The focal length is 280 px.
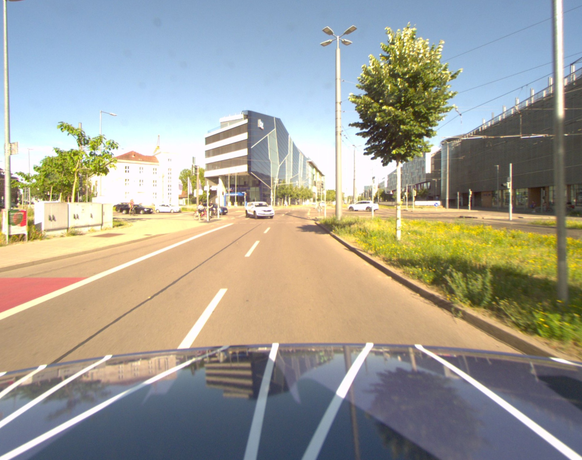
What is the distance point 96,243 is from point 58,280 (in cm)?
489

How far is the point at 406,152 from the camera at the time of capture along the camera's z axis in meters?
7.92

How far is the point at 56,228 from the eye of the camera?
1085 cm

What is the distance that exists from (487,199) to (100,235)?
3632 inches

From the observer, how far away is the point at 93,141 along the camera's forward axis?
15.3m

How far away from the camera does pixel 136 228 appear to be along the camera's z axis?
641 inches

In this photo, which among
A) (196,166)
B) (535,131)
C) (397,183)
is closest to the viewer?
(397,183)

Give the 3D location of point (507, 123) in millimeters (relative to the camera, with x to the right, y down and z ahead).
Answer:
(53295, -26653, 70006)

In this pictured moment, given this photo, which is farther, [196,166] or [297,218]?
[196,166]

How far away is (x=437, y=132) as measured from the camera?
8082 mm

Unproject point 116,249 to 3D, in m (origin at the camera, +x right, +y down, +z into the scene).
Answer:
(-6.45, 0.70, 9.96)

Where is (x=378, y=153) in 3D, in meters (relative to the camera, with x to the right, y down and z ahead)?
(2.74, -2.46, 8.83)

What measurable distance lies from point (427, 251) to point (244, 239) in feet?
23.9

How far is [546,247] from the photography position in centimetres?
983

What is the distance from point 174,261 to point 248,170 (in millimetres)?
56492

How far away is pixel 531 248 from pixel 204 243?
37.1ft

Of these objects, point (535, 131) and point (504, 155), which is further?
point (504, 155)

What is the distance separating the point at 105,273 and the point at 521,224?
25.5 metres

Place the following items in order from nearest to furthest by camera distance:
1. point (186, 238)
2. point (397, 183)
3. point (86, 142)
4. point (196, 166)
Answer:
point (397, 183) < point (186, 238) < point (86, 142) < point (196, 166)

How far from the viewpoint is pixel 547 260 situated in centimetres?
797

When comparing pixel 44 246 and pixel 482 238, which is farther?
pixel 482 238

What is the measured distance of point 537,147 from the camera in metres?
57.2

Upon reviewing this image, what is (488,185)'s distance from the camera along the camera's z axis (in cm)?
7922
